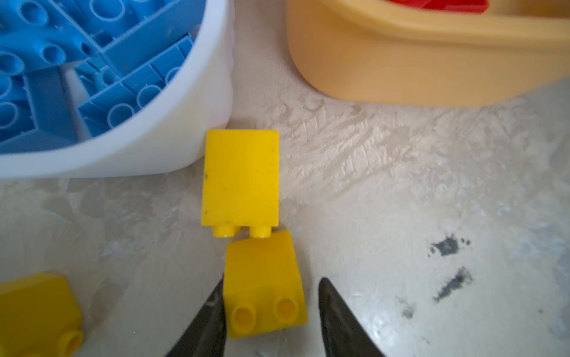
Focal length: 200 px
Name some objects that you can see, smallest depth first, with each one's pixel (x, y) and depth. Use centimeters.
- orange plastic bin: [379, 51]; 7.0 cm
- blue toy block: [113, 100]; 10.0 cm

